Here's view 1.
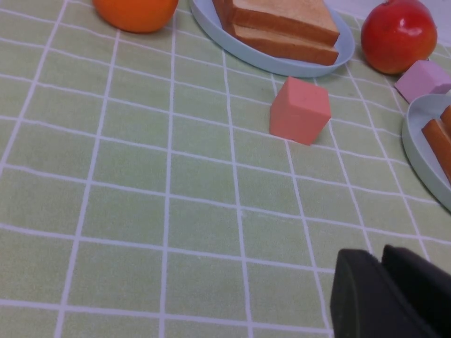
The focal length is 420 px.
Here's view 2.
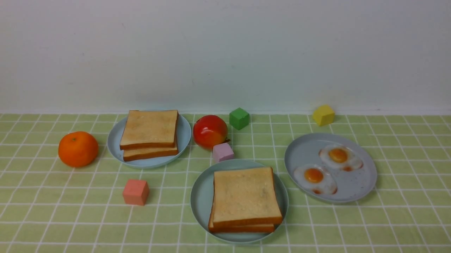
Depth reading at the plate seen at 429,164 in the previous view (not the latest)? ~36.1 centimeters
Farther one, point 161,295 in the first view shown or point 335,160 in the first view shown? point 335,160 in the first view shown
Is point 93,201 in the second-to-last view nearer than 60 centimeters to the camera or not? yes
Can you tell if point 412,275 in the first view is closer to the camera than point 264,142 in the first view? yes
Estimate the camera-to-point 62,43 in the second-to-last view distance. ~32.4 centimeters
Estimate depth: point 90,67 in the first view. ~31.8 centimeters
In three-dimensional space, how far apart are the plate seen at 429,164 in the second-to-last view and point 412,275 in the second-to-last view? ~29.1 centimeters
